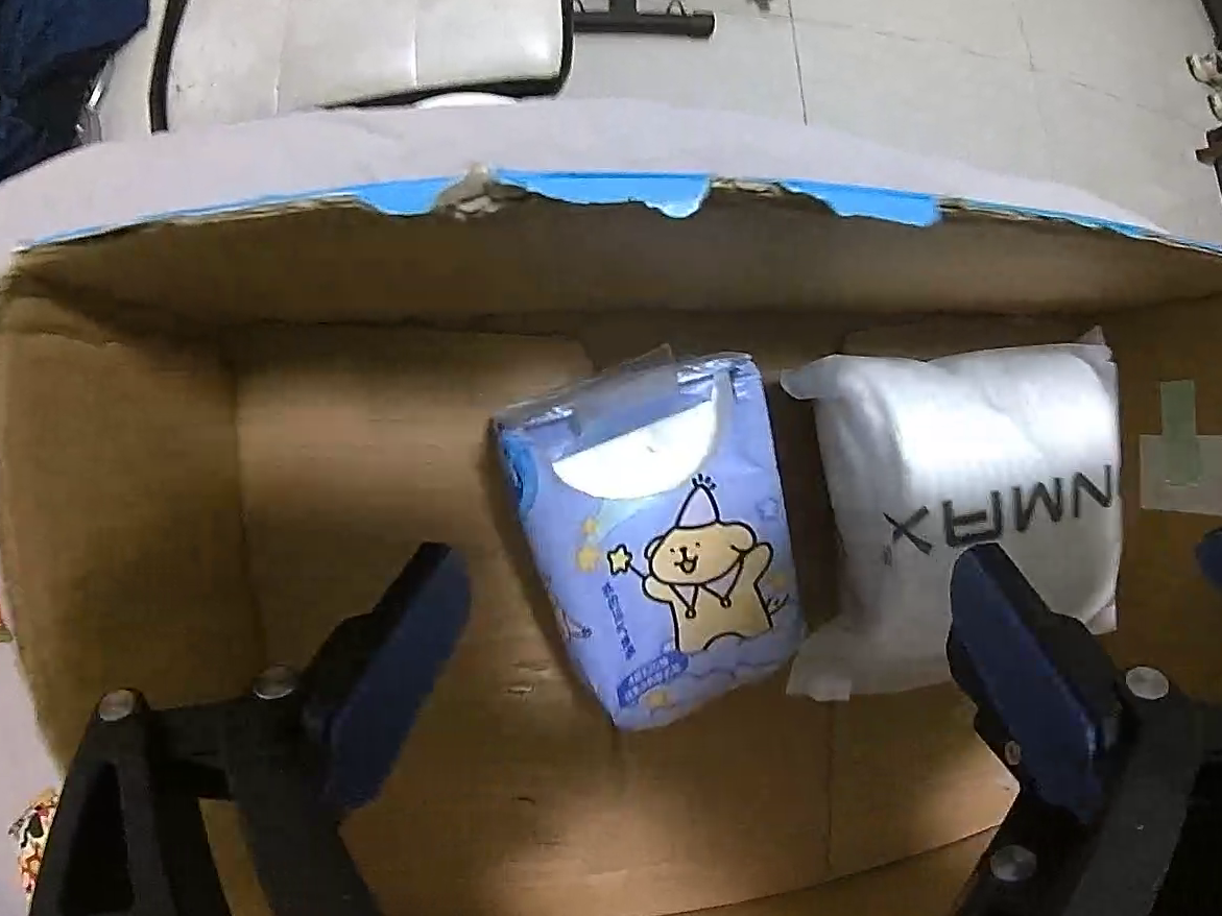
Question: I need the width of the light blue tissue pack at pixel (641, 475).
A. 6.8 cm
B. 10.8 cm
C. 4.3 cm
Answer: A

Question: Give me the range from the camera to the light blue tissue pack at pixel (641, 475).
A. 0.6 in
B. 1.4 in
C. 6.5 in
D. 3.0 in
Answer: C

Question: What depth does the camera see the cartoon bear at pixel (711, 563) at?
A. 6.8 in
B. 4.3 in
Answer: A

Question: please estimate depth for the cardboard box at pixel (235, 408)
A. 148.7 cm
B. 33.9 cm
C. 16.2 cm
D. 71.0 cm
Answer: C

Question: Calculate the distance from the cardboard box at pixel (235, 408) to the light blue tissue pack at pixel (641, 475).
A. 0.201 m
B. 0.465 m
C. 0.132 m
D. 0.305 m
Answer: C

